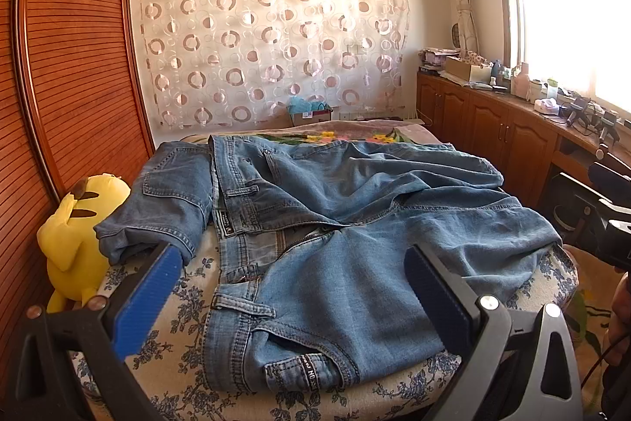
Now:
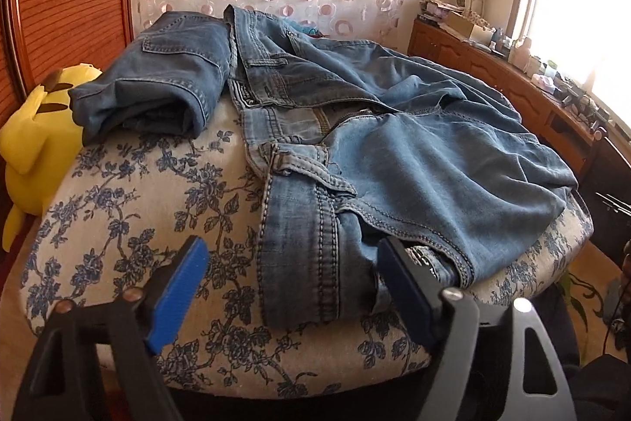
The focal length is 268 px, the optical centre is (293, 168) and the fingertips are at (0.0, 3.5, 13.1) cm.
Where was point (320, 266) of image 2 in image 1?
[233, 363]
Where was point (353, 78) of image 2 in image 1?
[315, 195]
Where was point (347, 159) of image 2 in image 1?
[282, 285]
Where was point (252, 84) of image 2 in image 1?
[231, 213]
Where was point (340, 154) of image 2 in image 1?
[275, 283]
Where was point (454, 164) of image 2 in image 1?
[388, 271]
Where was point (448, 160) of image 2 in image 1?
[380, 270]
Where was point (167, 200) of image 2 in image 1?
[167, 311]
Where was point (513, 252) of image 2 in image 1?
[426, 350]
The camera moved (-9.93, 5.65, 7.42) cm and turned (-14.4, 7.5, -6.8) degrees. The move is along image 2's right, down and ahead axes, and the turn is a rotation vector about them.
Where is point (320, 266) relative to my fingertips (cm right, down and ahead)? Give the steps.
Same point in image 1: (233, 363)
Lens distortion: too large to triangulate
Depth by eye ~ 11.8 cm
Right of the camera ~ 1.3 cm
Down from the camera ~ 4.5 cm
From the fingertips = (right, down, depth) - fingertips = (1.3, 4.5, 11.8) - (0.0, 3.5, 13.1) = (1.3, 1.0, -1.3) cm
Between the fingers? yes
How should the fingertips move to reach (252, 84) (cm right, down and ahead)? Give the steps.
Same point in image 1: (231, 213)
Lens distortion: small
Corrected for the turn = (231, 213) rotated by (14.4, -7.5, 6.8) degrees = (192, 136)
Disparity in x = 192 - 252 = -60 px
Pixels from centre = 192 - 293 = -101 px
Depth = (focal length * move right - pixels from centre * move ahead) / disparity = (268 * (-9.93) - (-101) * 7.42) / (-60) = (-2661.24 - (-749.42)) / (-60) = -1911.82 / (-60) = 31.9 cm
Right of the camera ~ -5.1 cm
Down from the camera ~ -10.4 cm
From the fingertips = (right, down, depth) - fingertips = (-5.1, -10.4, 31.9) - (0.0, 3.5, 13.1) = (-5.1, -13.9, 18.8) cm
Between the fingers? no
